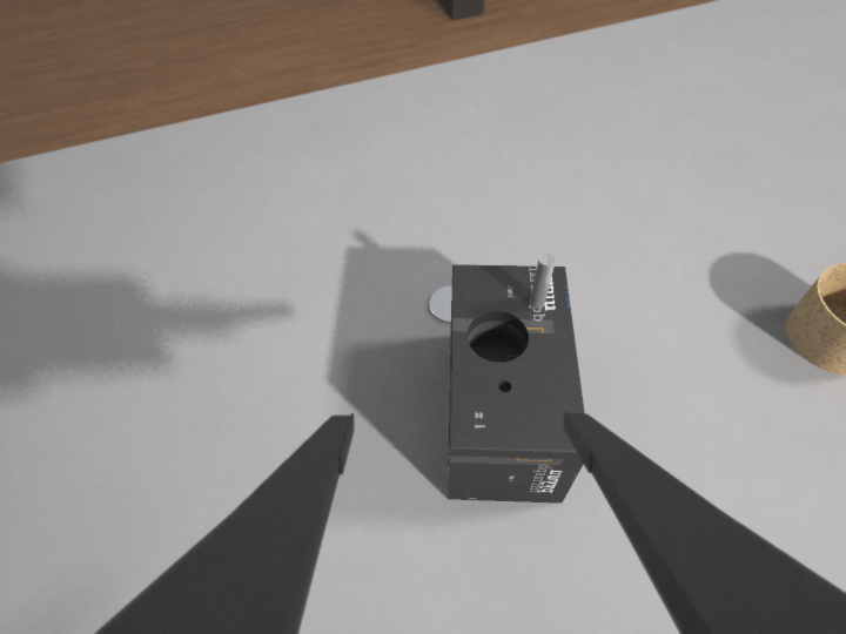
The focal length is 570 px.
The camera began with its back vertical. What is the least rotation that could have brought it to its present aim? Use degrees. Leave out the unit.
55
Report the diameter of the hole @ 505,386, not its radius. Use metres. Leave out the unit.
0.005
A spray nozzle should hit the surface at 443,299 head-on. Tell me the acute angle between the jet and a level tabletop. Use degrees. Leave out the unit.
90
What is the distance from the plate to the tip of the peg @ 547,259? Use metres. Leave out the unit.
0.028
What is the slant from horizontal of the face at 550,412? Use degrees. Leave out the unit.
0
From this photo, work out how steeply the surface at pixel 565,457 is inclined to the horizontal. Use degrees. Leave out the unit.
89
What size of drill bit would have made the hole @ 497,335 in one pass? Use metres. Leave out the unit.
0.025
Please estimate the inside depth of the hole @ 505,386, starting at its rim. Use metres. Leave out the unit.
0.005
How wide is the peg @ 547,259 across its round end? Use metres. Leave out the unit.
0.006
